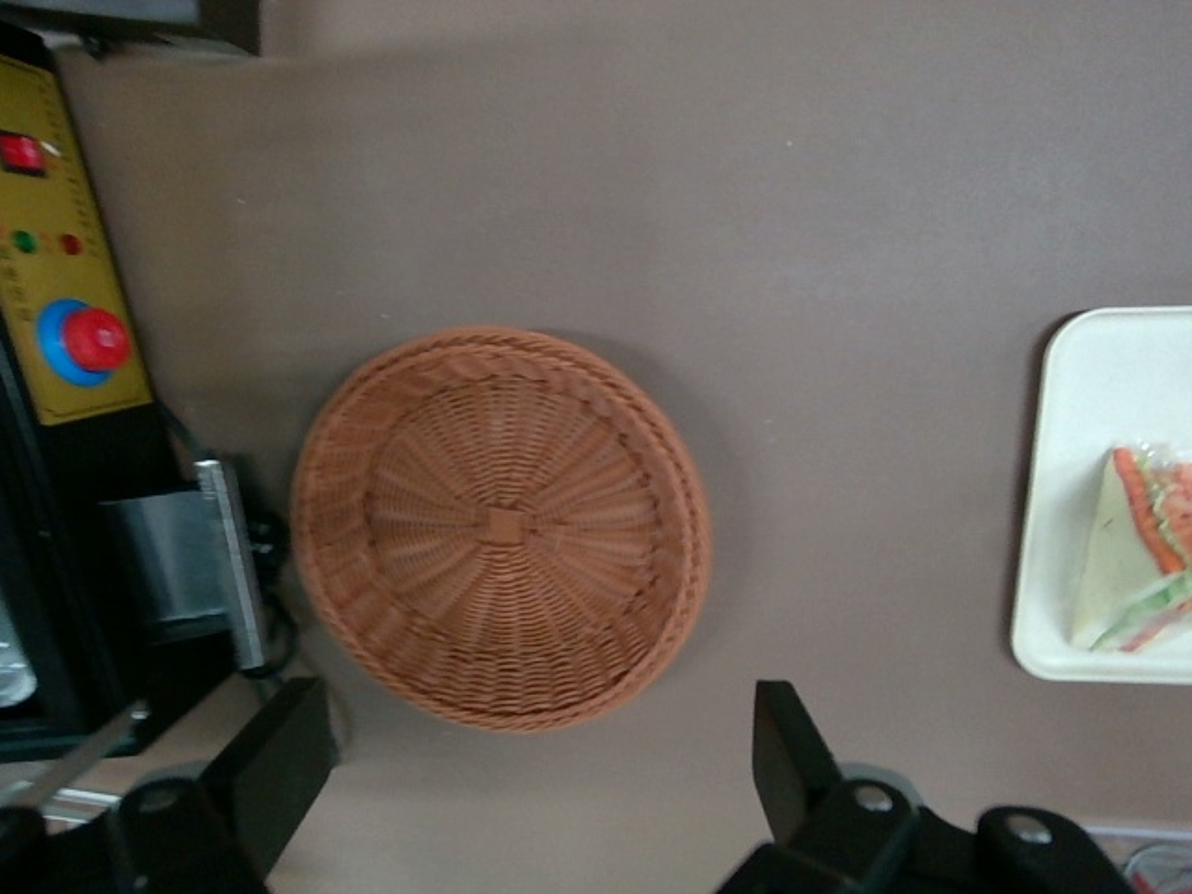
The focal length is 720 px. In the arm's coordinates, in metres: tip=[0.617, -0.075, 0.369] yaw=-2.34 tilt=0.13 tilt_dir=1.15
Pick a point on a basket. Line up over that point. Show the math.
Basket: at (500, 529)
Spot straight below the gripper: (638, 435)
Error right in the picture ≈ -0.104 m
Error up in the picture ≈ -0.077 m
Picture right, in the arm's axes = (cos(yaw), sin(yaw)) = (cos(-2.34), sin(-2.34)) = (-0.696, -0.718)
Picture up, in the arm's axes = (-sin(yaw), cos(yaw)) = (0.718, -0.696)
Move = error right × picture right + error up × picture up = -0.104 × (-0.696, -0.718) + (-0.077) × (0.718, -0.696) = (0.017, 0.128) m
Target = tip + move = (0.617, -0.075) + (0.017, 0.128) = (0.634, 0.053) m
Length of the move = √(0.017² + 0.128²) = 0.129 m
Lined up already (within 0.02 m)? 0.129 ≥ 0.02, so no
